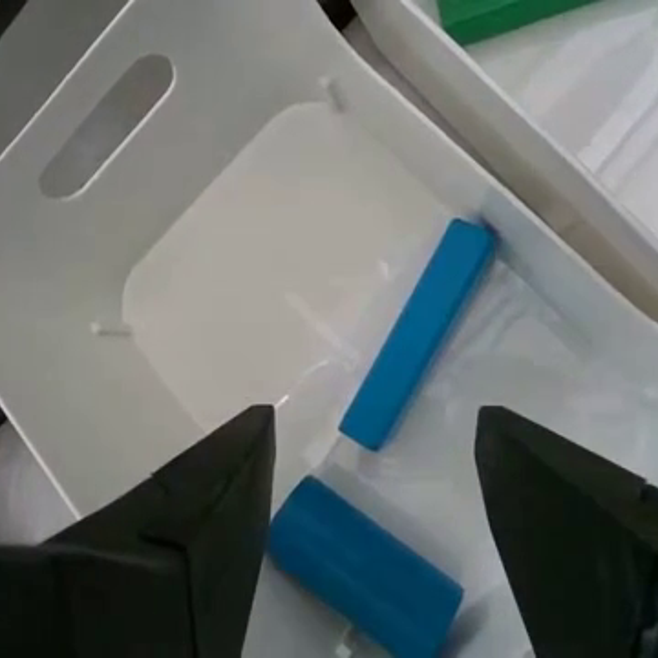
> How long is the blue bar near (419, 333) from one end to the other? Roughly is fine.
The estimate for the length of the blue bar near (419, 333) is 8 centimetres.
